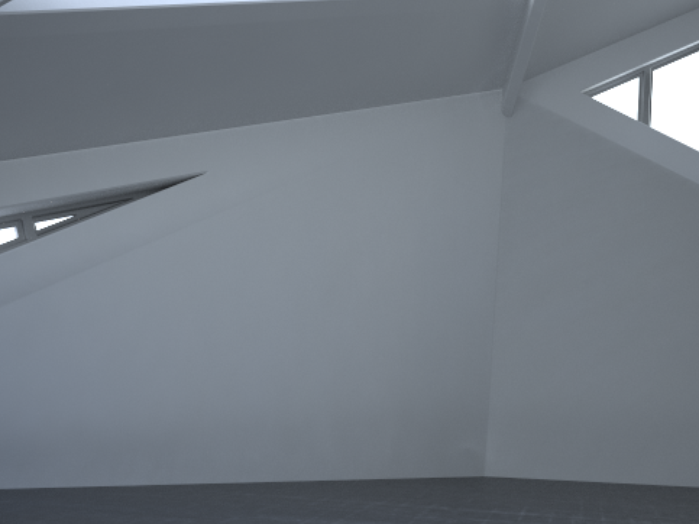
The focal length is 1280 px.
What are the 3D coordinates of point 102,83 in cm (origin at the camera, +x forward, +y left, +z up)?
(1380, 260, 189)

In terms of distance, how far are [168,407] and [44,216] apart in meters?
2.55

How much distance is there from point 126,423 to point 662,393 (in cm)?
910

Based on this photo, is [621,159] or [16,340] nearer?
[16,340]

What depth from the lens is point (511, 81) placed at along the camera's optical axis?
19308 millimetres

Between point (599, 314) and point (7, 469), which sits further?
point (599, 314)

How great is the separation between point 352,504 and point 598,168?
27.8 feet

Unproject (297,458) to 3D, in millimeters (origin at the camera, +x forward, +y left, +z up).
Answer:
(16443, 646, -2478)

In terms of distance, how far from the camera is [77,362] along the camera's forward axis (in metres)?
14.0

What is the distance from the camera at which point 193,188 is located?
15.3 meters

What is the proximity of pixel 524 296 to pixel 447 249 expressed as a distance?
172 centimetres

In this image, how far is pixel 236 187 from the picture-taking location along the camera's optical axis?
15.8m

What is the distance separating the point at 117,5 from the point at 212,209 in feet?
10.1

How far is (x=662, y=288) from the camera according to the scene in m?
20.0

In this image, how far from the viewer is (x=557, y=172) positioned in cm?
1998

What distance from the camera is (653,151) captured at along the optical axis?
20175 millimetres

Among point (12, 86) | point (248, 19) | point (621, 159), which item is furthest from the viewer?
point (621, 159)

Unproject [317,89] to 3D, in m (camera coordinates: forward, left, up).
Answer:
(16.53, 0.40, 2.22)

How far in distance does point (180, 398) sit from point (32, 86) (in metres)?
4.01

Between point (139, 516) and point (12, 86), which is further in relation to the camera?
point (12, 86)

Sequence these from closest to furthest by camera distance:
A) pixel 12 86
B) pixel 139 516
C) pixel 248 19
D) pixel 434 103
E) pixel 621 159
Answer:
pixel 139 516
pixel 12 86
pixel 248 19
pixel 434 103
pixel 621 159

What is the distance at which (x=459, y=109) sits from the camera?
19.1 metres

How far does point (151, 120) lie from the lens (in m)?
14.8
